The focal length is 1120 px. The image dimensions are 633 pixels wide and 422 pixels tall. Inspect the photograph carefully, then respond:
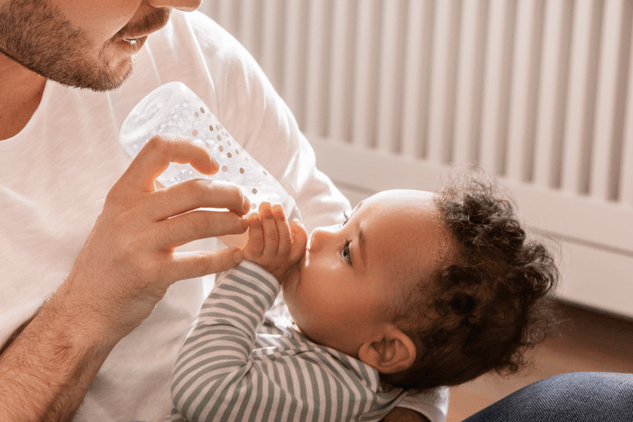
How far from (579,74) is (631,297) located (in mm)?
439

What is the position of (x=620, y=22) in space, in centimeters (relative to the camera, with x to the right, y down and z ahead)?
(55, -34, 203)

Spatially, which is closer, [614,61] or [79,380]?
[79,380]

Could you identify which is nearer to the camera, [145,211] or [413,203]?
[145,211]

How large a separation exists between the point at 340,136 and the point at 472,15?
0.43 metres

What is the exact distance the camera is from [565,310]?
2.40 meters

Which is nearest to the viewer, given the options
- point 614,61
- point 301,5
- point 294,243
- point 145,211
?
point 145,211

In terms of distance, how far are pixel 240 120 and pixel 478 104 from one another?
108 cm

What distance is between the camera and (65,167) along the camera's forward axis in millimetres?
1130

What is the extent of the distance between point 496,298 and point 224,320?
28cm

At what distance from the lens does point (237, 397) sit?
1.11 metres

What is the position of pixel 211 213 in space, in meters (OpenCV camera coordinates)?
(-0.10, 0.00, 1.02)

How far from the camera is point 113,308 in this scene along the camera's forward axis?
1.03 metres

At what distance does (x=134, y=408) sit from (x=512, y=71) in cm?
131

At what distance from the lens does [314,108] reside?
97.9 inches

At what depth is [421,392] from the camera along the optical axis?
49.2 inches

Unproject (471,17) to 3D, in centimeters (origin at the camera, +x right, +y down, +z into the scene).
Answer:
(30, -38, 220)

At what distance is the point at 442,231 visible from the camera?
119cm

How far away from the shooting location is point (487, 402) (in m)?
2.01

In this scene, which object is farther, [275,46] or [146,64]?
[275,46]

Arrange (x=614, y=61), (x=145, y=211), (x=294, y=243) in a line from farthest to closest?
(x=614, y=61) > (x=294, y=243) > (x=145, y=211)

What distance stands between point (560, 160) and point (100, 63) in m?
1.35

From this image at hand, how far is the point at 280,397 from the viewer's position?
113 centimetres
